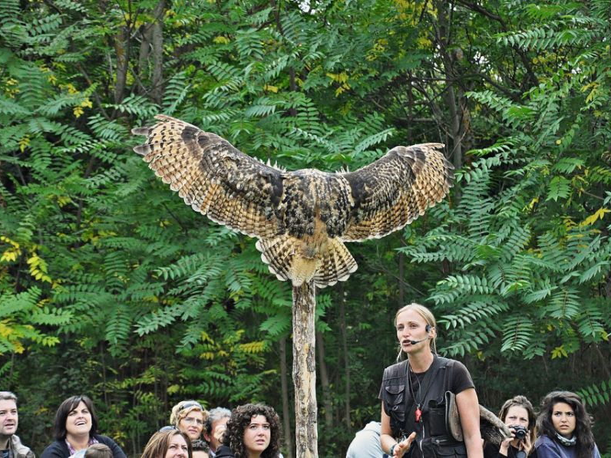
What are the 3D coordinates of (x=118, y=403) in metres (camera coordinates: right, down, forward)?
(-2.15, 2.01, 18.86)

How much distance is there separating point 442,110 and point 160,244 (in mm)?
6007

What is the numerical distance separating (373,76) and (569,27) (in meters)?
3.44

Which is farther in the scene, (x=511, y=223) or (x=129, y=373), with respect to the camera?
(x=129, y=373)

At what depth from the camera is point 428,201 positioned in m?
10.8

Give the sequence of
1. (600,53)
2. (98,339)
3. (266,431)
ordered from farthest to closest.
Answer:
1. (98,339)
2. (600,53)
3. (266,431)

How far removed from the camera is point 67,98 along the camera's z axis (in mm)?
16090

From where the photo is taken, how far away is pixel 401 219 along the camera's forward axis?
10485mm

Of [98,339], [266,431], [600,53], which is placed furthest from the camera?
[98,339]

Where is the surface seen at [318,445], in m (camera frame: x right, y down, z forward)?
(0.15, 2.42, 18.31)

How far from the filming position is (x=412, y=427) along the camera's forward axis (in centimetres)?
649

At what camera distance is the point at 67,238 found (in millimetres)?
17262

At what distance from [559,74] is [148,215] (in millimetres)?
4539

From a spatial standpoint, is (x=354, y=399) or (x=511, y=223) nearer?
(x=511, y=223)

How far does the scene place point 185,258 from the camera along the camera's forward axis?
14787 mm

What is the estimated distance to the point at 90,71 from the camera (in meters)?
20.6

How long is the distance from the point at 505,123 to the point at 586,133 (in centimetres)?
311

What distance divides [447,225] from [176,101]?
2.81 metres

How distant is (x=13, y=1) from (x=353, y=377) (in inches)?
230

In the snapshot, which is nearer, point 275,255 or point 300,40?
point 275,255

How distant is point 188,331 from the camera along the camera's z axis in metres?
15.1

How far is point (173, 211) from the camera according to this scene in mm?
16529

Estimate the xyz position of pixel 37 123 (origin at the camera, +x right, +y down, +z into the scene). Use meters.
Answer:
(-2.61, -1.03, 15.97)
